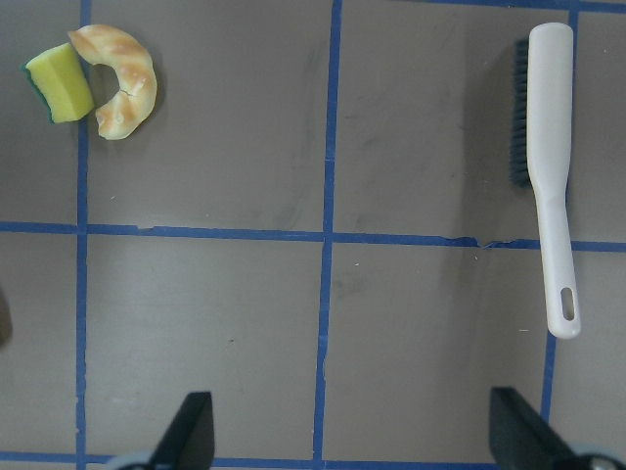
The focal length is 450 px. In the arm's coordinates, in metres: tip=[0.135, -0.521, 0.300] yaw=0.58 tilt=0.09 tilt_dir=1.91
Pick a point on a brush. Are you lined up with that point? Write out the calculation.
Brush: at (544, 58)
Going straight down, the gripper lands at: (322, 289)
Error right in the image ≈ 0.196 m
Error up in the image ≈ 0.208 m
Image right, in the arm's axes = (cos(yaw), sin(yaw)) = (cos(0.58), sin(0.58)) = (0.836, 0.548)
Image up, in the arm's axes = (-sin(yaw), cos(yaw)) = (-0.548, 0.836)
Move = error right × image right + error up × image up = 0.196 × (0.836, 0.548) + 0.208 × (-0.548, 0.836) = (0.050, 0.281) m
Target = tip + move = (0.135, -0.521) + (0.050, 0.281) = (0.185, -0.240) m
Distance to move = √(0.050² + 0.281²) = 0.285 m
Lined up (within 0.02 m)? 0.285 ≥ 0.02, so no
